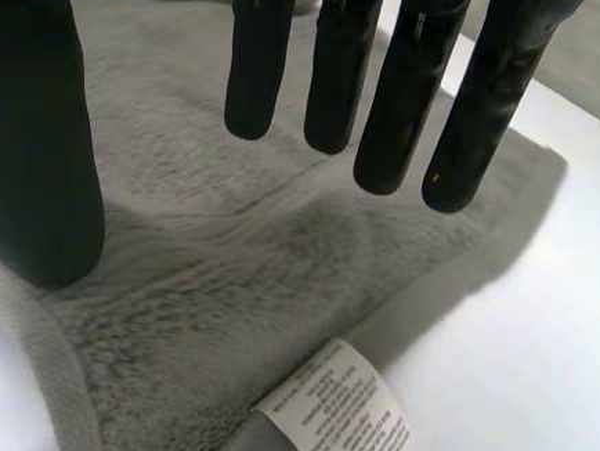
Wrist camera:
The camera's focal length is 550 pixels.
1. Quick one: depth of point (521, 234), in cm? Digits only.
42.1
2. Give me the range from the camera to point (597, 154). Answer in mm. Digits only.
530
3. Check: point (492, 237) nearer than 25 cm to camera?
No.
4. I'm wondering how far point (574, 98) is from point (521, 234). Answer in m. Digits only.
0.260
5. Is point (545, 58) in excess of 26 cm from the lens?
Yes.
